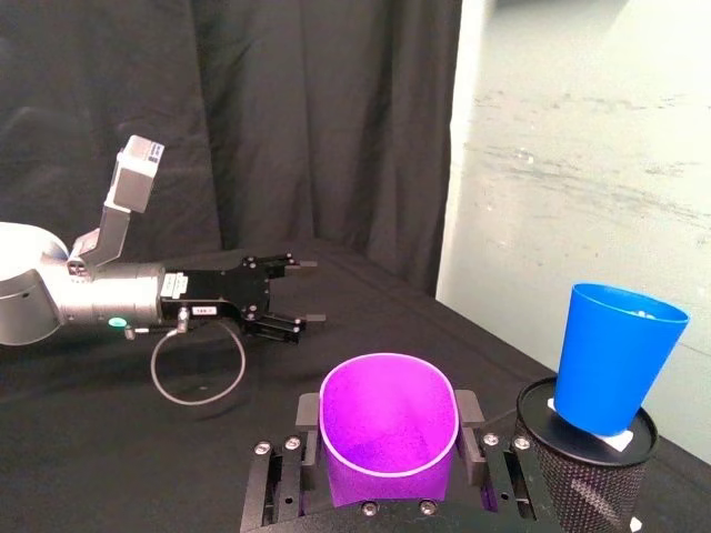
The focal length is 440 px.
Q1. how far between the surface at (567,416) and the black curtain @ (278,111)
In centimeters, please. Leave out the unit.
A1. 71.3

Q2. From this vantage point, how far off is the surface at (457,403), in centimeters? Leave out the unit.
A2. 15.2

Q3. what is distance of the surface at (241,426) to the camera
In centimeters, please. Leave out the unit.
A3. 41.0

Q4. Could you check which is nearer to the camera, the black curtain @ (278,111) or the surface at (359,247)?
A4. black curtain @ (278,111)

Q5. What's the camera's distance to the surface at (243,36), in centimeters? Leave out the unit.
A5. 73.9

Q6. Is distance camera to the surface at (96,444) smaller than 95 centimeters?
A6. Yes.

